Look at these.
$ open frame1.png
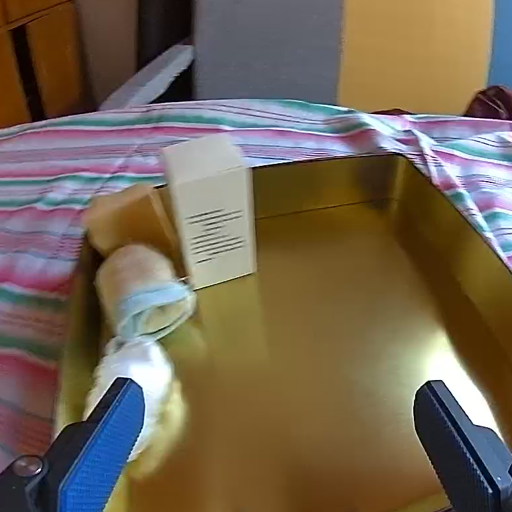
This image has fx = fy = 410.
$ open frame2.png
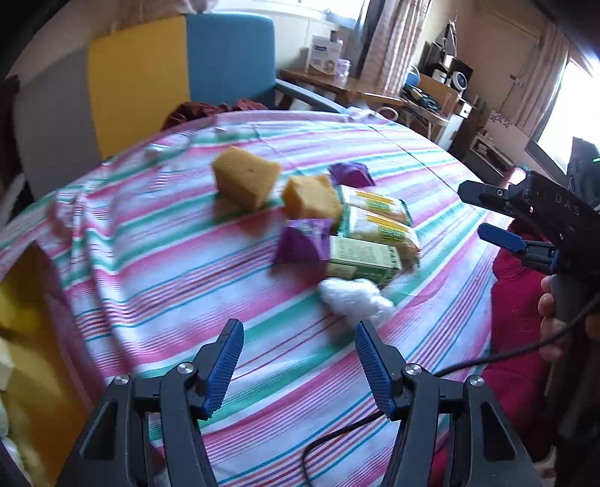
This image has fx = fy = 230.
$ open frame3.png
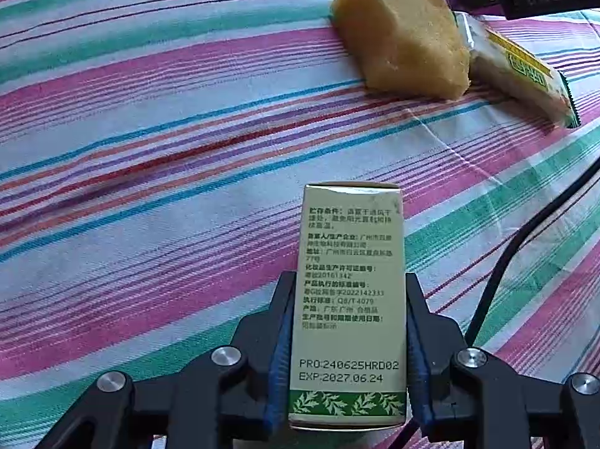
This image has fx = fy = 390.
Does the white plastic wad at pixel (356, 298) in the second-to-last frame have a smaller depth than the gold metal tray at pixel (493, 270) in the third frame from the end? Yes.
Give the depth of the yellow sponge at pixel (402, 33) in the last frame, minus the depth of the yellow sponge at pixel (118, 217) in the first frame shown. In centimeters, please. -11.7
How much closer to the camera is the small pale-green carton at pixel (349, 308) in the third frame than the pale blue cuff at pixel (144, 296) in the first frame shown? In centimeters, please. 15.1
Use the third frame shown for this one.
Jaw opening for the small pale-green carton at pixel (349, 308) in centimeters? 3.0
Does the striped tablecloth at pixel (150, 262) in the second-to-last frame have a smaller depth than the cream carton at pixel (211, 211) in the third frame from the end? Yes.
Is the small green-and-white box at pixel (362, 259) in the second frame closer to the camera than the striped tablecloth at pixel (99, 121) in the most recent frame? No.
